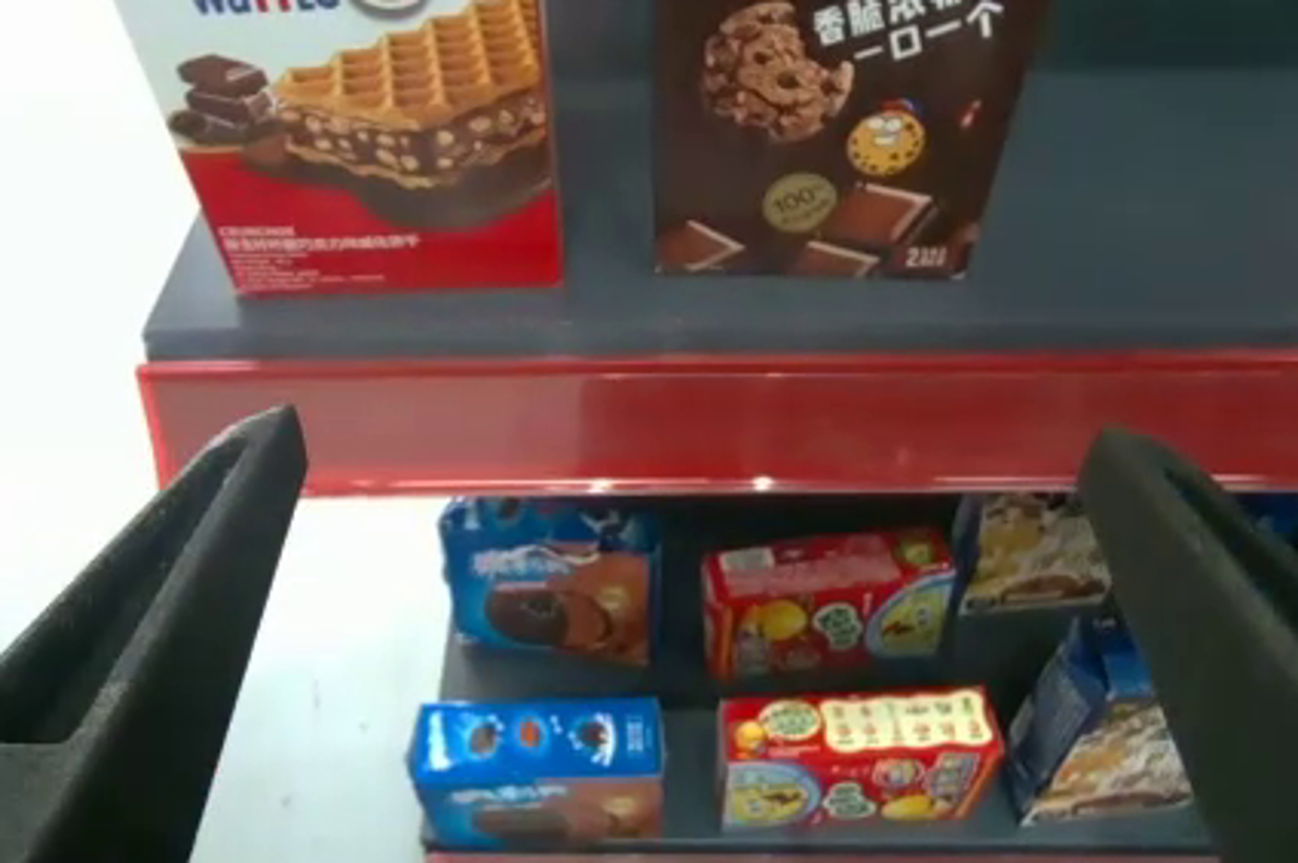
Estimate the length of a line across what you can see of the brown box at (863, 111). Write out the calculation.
Physical size: about 9.0 cm
Edge pixels: (656, 111), (1011, 111)
Size in pixels = 1011 - 656 = 355 px
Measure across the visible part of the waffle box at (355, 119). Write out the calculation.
Physical size: about 10.3 cm
Edge pixels: (163, 119), (549, 119)
Size in pixels = 549 - 163 = 386 px
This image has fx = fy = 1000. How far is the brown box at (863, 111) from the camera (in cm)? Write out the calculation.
Distance = focal length * physical size / size in pixels = 1000 * 9.0 / 355 = 25.4 cm
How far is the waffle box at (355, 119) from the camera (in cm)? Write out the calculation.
Distance = focal length * physical size / size in pixels = 1000 * 10.3 / 386 = 26.7 cm
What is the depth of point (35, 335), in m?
1.873
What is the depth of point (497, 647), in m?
0.706
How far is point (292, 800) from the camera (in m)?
1.242
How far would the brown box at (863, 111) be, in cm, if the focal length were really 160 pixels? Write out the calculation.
Distance = focal length * physical size / size in pixels = 160 * 9.0 / 355 = 4.1 cm
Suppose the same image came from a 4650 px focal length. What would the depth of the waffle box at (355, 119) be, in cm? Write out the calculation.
Distance = focal length * physical size / size in pixels = 4650 * 10.3 / 386 = 124.1 cm
